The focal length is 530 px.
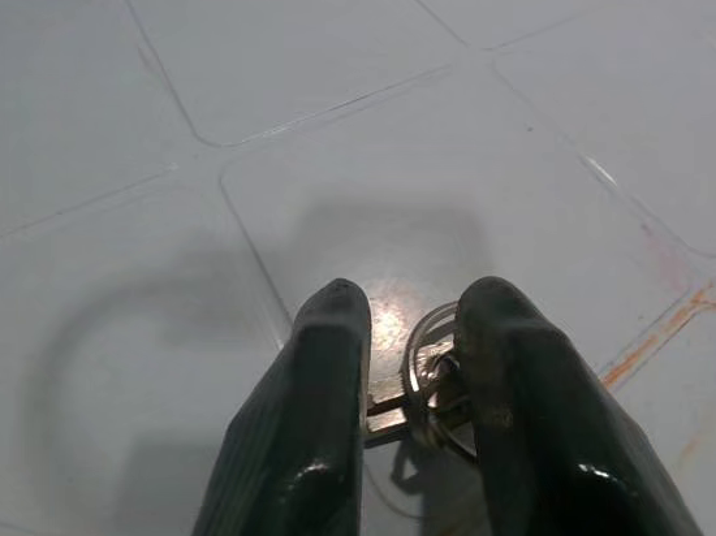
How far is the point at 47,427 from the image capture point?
0.10m

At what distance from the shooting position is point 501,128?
0.16 metres

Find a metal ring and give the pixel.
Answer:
[427,371]

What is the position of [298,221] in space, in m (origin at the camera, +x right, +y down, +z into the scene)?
(-0.015, -0.012, 0.133)

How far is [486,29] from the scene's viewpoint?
19.1 cm

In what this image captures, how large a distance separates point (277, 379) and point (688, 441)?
92mm

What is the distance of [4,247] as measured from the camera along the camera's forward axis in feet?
0.40

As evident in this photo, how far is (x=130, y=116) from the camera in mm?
150

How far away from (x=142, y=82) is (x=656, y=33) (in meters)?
0.19

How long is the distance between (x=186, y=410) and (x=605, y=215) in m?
0.12

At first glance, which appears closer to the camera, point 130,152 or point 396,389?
point 396,389

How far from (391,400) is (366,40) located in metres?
0.13

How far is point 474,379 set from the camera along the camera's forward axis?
8.1 centimetres

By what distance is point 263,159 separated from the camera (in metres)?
0.14

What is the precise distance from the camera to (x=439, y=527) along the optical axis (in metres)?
0.10

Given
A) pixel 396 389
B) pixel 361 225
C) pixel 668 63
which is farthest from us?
pixel 668 63

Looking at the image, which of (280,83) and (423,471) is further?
(280,83)

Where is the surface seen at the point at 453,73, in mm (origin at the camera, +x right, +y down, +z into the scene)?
(32, -64, 174)
